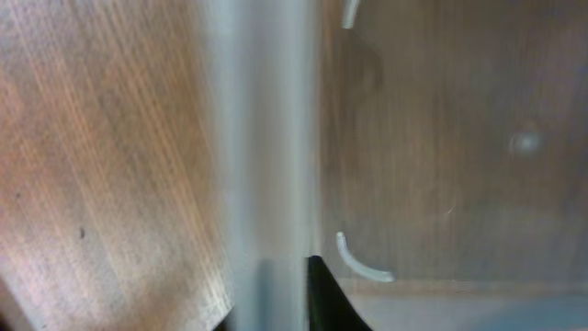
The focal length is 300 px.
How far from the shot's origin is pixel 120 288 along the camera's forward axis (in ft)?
0.539

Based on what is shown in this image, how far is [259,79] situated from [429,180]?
0.087 metres

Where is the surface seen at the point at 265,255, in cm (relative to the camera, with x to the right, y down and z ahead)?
(-1.5, 4.5, 15.2)

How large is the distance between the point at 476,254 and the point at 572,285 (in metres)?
0.054

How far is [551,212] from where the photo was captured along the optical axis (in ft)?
0.448

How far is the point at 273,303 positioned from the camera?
0.162m

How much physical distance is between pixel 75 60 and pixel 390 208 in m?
0.151

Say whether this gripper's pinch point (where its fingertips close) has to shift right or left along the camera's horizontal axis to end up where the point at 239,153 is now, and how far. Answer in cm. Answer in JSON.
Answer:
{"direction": "left", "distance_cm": 2.4}

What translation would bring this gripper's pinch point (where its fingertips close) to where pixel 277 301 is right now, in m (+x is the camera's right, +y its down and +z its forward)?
(-0.008, 0.039, 0.066)

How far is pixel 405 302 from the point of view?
6.23 inches

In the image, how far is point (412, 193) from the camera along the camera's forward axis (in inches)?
5.36

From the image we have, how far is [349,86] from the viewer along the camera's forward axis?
0.397 feet

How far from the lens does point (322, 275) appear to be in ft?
0.254

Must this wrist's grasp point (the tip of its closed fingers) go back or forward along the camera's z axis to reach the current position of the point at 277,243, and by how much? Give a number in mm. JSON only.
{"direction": "forward", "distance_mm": 54}

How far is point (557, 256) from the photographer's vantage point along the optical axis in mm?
144

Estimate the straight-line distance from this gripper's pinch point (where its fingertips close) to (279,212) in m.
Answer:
0.049

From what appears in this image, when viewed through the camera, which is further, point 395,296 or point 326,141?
point 395,296

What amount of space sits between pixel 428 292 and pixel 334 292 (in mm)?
113

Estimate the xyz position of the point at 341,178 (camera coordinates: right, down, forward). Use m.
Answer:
(0.021, 0.006, 0.135)

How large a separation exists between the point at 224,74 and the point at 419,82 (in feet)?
0.259

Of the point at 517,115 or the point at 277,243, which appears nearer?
the point at 517,115

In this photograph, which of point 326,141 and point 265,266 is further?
point 265,266

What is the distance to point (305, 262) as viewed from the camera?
152mm

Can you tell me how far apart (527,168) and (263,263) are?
0.428 feet

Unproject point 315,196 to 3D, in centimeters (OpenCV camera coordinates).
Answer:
(0.9, 1.4, 13.9)
